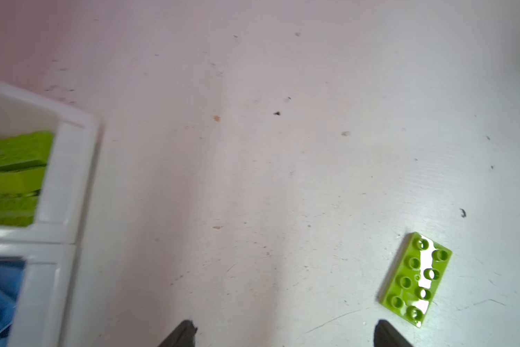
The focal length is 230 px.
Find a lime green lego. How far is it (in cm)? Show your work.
Pixel: (418, 275)
Edge pixels: (399, 315), (433, 241)
Apparent size = sqrt((433 - 399)^2 + (315 - 241)^2) = 81 px
True size: about 6.2 cm
Distance from the camera = focal length * true size / apparent size = 230 * 6.2 / 81 = 17.6 cm
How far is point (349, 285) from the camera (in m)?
0.201
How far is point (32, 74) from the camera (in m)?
0.300
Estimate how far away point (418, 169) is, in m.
0.215
